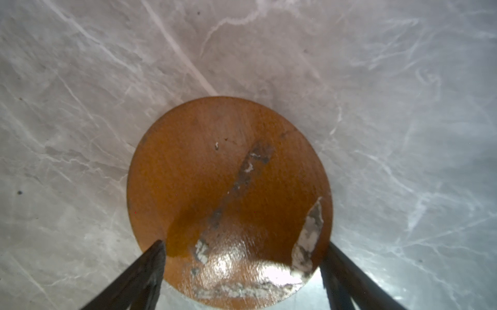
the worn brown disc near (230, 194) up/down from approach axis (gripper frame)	up: 3 cm
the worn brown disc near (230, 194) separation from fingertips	3 cm
